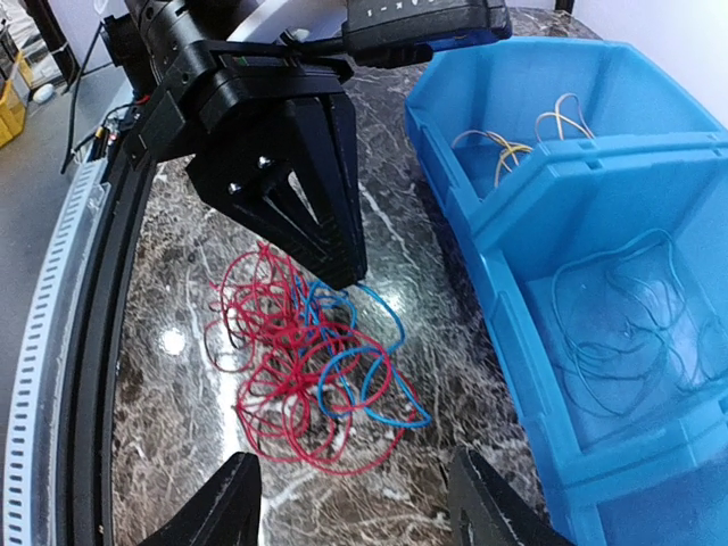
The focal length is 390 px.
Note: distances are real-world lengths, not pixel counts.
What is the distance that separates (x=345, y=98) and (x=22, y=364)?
0.354 m

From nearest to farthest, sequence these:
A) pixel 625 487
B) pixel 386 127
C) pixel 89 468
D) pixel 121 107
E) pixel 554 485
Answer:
pixel 625 487 < pixel 554 485 < pixel 89 468 < pixel 386 127 < pixel 121 107

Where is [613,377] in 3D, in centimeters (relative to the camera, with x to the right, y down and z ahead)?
(18.2, 7.2, 22.4)

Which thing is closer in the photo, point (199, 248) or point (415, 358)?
point (415, 358)

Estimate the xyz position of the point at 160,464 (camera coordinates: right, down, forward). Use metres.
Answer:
(-0.130, 0.129, 0.220)

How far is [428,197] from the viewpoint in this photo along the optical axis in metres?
0.324

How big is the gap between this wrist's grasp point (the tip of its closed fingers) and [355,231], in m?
0.097

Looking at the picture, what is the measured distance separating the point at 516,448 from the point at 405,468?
7.1 cm

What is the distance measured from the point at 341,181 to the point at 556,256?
0.177m

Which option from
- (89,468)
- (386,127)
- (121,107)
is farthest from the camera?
(121,107)

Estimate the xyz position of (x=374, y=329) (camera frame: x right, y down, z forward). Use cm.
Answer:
(1.5, 3.8, 26.4)

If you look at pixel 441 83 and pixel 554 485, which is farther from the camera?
pixel 441 83

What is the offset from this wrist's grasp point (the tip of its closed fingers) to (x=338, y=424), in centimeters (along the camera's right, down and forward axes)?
(-1.0, 4.2, 13.8)

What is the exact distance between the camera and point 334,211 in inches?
5.80

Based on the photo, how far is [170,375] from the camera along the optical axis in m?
0.255

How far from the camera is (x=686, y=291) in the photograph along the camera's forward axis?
0.249 m

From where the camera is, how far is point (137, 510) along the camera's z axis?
0.664ft

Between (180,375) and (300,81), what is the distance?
8.48 inches

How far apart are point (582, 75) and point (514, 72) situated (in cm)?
8.0

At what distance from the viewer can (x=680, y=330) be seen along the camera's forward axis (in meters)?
0.234

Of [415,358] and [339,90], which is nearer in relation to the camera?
[339,90]

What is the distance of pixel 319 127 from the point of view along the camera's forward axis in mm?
138

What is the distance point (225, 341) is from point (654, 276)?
13.68 inches

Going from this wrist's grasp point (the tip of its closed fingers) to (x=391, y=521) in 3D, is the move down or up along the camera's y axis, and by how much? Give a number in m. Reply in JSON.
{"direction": "down", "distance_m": 0.093}

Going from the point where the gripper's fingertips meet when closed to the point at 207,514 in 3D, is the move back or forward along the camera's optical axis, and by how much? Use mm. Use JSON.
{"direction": "back", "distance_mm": 30}

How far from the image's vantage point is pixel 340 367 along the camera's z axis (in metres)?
0.251

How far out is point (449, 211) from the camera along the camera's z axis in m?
0.263
